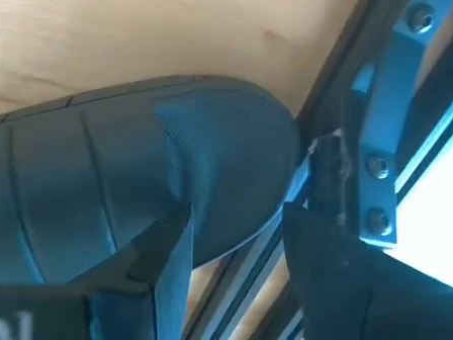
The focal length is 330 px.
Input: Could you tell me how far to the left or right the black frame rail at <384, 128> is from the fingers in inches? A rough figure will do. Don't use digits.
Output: Right: two inches.
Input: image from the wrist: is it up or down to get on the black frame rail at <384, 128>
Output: Up.
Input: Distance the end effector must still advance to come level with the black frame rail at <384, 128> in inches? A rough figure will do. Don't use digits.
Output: One inch.
